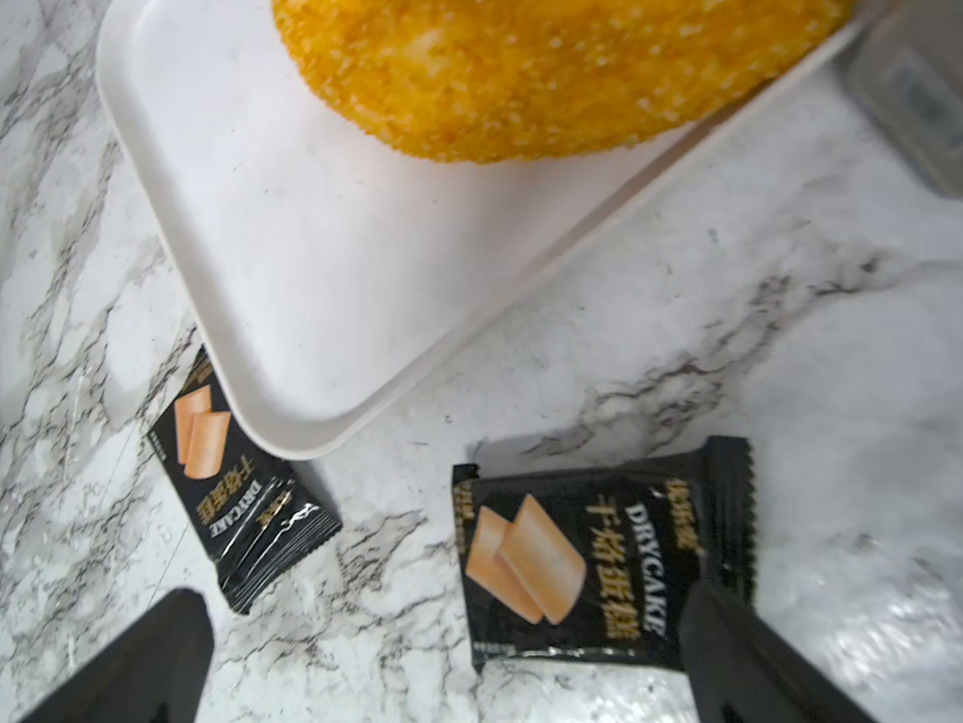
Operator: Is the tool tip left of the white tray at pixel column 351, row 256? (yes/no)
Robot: No.
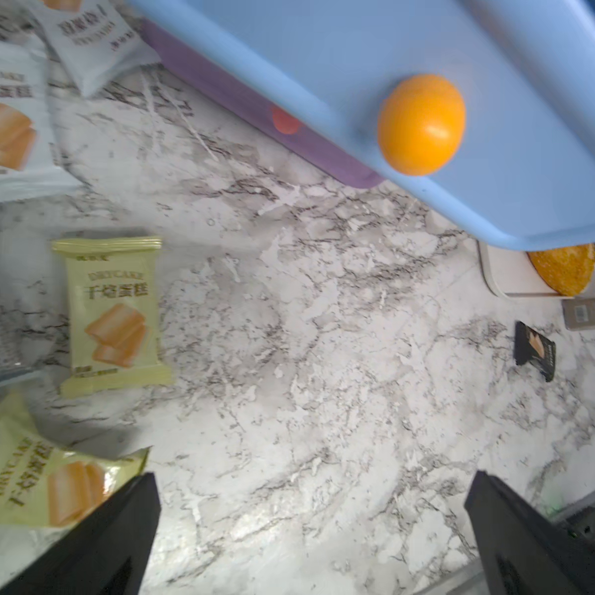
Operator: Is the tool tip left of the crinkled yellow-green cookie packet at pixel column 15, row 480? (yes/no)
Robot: No.
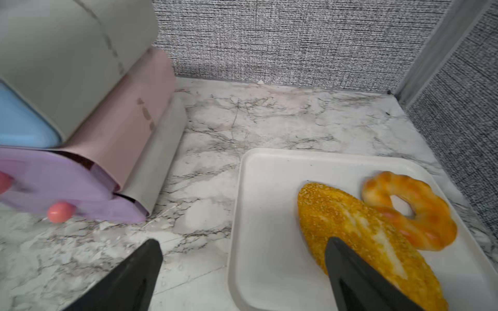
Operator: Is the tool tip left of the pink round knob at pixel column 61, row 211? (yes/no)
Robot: No.
